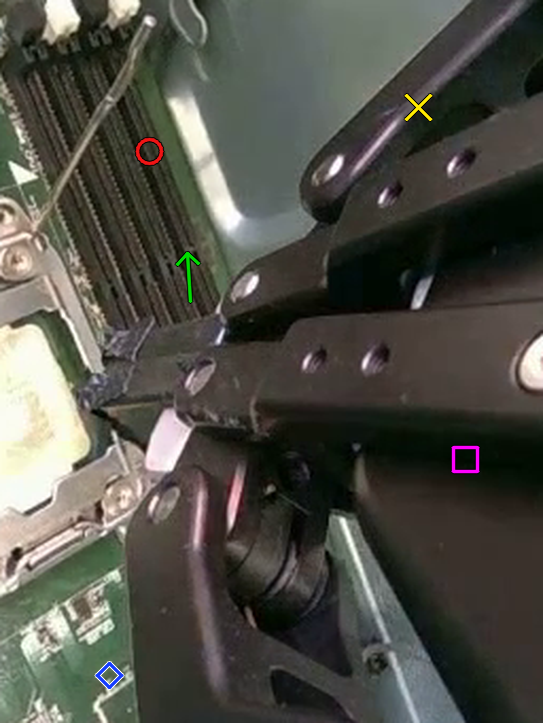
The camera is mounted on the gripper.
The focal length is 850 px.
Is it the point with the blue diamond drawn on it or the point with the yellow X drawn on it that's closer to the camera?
The point with the yellow X drawn on it
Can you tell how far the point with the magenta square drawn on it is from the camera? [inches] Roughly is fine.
Roughly 3 inches
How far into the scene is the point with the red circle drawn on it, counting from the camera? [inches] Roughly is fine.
Roughly 10 inches
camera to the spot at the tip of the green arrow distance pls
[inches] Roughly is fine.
Roughly 10 inches
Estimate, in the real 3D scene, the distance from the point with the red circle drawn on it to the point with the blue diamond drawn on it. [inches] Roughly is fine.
Roughly 6 inches
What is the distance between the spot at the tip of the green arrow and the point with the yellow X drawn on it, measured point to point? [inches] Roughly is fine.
Roughly 6 inches
